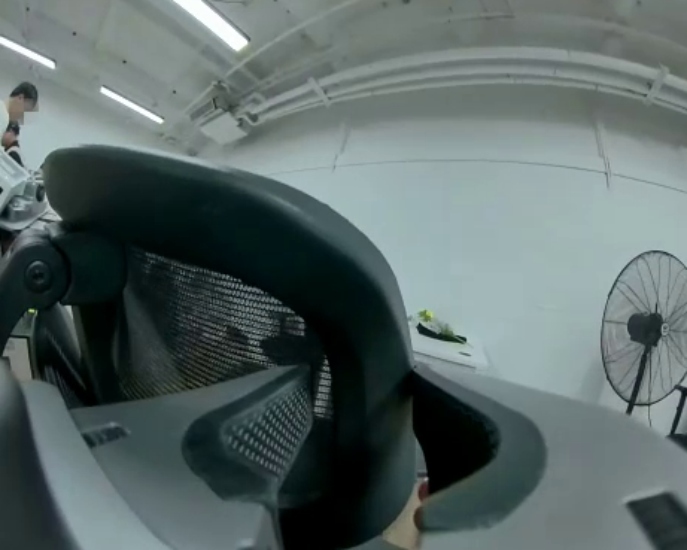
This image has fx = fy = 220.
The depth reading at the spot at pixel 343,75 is 1.7 m.
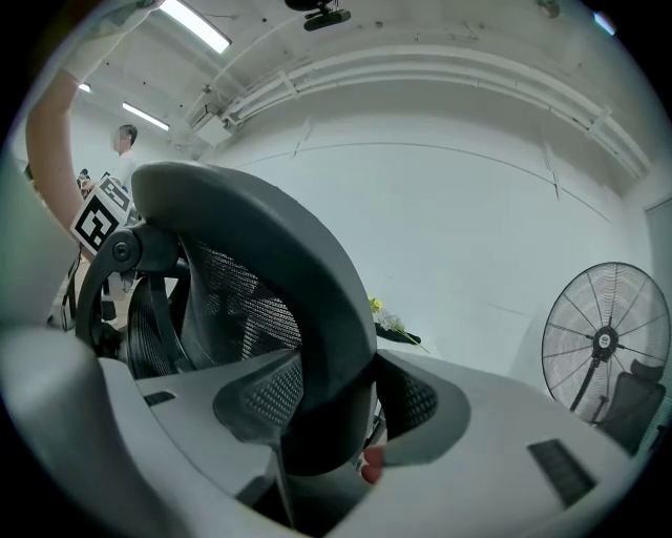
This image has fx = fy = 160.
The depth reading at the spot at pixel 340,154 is 1.4 m.
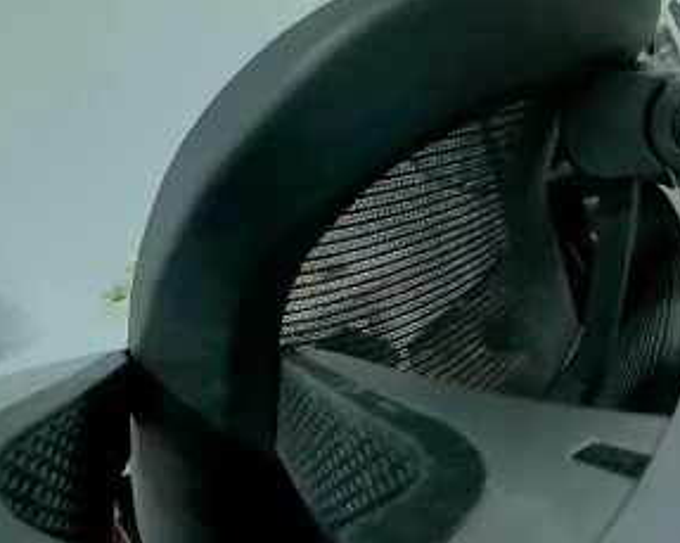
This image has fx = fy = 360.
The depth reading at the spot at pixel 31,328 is 0.8 m.
